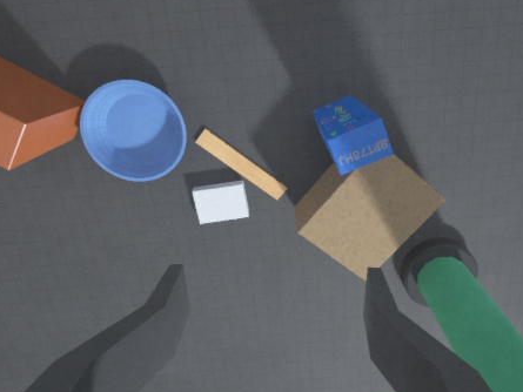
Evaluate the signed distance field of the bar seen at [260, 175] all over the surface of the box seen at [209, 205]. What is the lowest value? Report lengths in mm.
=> 5
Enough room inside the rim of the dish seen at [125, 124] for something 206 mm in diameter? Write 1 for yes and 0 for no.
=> 0
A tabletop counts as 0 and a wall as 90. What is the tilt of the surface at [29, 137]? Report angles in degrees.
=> 90
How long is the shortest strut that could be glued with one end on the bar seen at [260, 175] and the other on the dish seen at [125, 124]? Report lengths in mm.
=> 15
